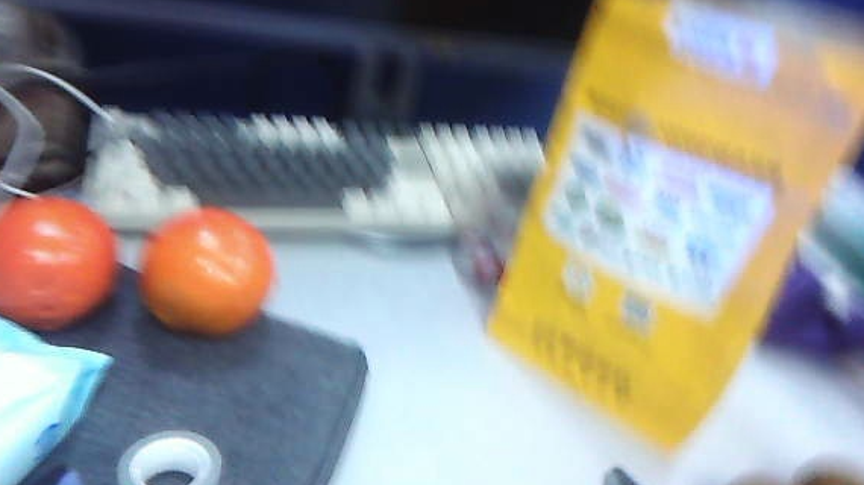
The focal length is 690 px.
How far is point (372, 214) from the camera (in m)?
0.587
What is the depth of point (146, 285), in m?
0.401
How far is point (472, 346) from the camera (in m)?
0.513
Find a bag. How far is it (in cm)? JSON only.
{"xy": [672, 217], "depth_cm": 39.6}
